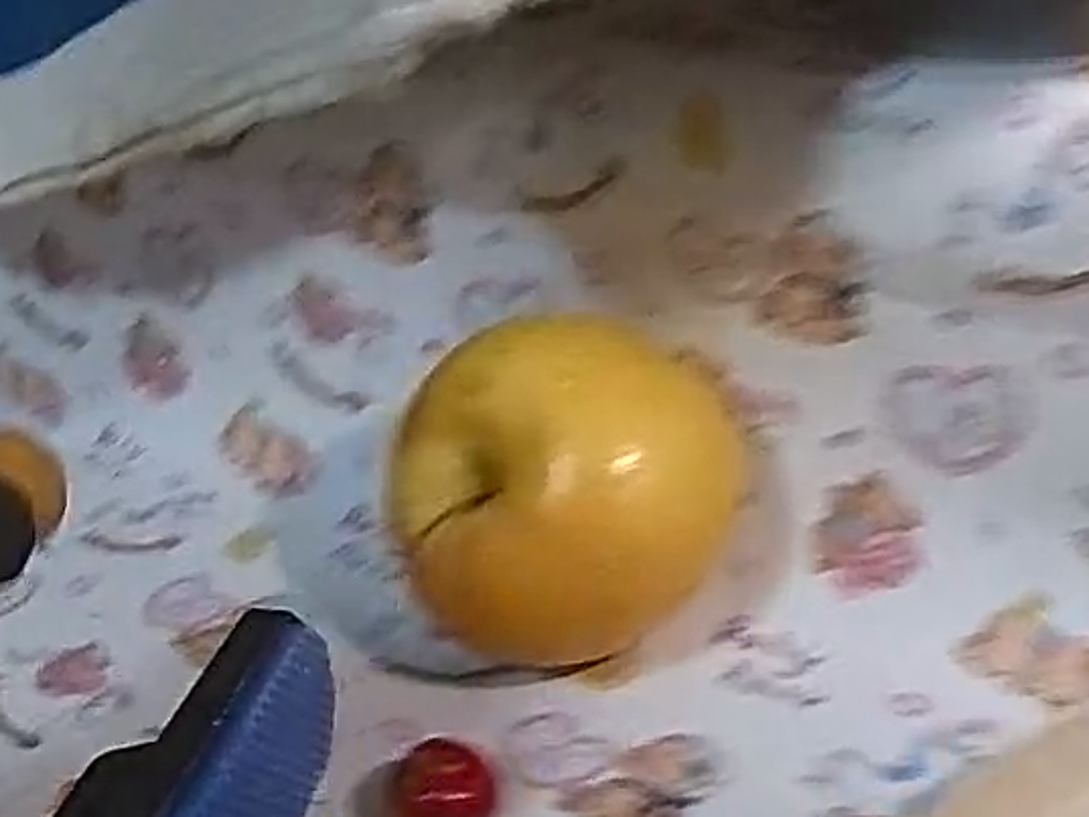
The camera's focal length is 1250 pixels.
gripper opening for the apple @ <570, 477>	9 cm
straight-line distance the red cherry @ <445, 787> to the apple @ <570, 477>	8 cm
